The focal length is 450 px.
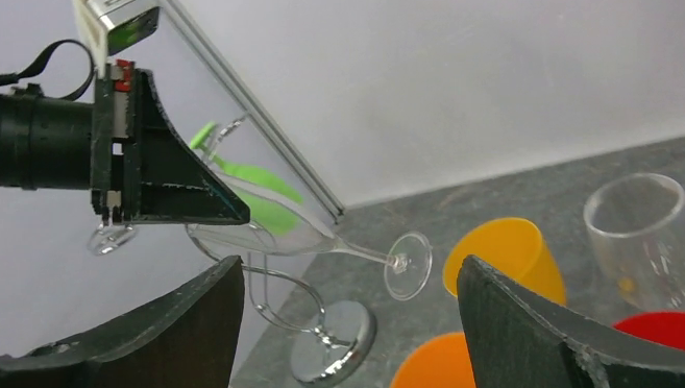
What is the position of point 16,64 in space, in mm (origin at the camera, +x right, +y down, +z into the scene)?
(-501, -199, 711)

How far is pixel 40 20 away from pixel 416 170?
0.681m

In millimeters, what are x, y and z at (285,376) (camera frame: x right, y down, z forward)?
(-87, 277, 676)

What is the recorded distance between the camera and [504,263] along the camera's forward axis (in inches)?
15.01

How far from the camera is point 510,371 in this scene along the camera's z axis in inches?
3.84

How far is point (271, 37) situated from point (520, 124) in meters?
0.462

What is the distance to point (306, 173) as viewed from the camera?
1.028 metres

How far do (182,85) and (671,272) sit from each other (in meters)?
0.841

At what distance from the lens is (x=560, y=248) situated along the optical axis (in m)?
0.533

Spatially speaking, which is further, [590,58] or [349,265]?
[349,265]

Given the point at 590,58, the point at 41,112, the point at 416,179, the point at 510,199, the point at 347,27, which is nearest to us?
the point at 41,112

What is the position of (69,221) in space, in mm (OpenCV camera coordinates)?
(-431, 44, 718)

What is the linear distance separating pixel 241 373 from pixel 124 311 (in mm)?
220

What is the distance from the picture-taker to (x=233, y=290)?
0.439 ft

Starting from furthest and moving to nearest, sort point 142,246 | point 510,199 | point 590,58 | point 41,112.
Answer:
1. point 142,246
2. point 510,199
3. point 590,58
4. point 41,112

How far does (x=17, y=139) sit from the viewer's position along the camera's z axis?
0.840 feet

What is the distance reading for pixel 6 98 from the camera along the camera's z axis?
0.857ft

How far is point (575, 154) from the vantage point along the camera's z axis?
65.7 cm

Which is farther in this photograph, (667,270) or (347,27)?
(347,27)

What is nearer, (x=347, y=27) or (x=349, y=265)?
(x=347, y=27)

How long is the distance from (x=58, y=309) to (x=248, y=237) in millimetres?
501

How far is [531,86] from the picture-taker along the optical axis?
0.644 metres

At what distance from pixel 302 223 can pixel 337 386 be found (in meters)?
0.312
